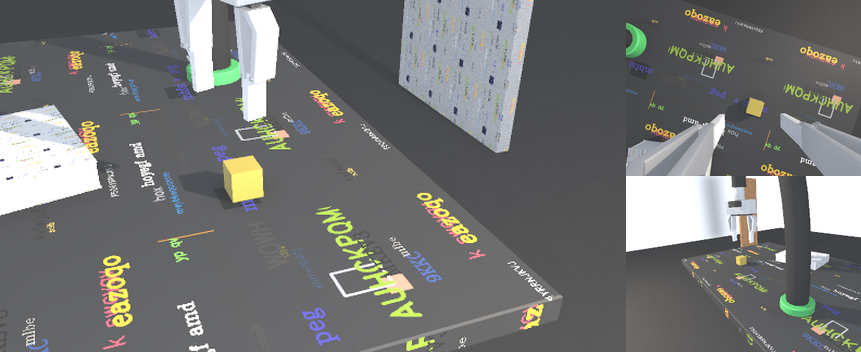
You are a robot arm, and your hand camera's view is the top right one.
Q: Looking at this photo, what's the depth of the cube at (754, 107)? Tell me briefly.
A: Roughly 218 millimetres.
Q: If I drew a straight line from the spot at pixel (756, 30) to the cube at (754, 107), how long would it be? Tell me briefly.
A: I'd say 214 millimetres.
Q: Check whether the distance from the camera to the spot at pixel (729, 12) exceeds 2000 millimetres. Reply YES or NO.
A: NO
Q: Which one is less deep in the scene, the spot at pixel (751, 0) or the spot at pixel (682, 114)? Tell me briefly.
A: the spot at pixel (682, 114)
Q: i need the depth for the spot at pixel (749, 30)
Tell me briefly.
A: About 257 millimetres from the camera.
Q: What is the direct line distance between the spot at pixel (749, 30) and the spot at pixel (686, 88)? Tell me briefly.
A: Approximately 243 millimetres.
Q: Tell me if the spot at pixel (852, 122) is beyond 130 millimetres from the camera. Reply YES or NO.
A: YES
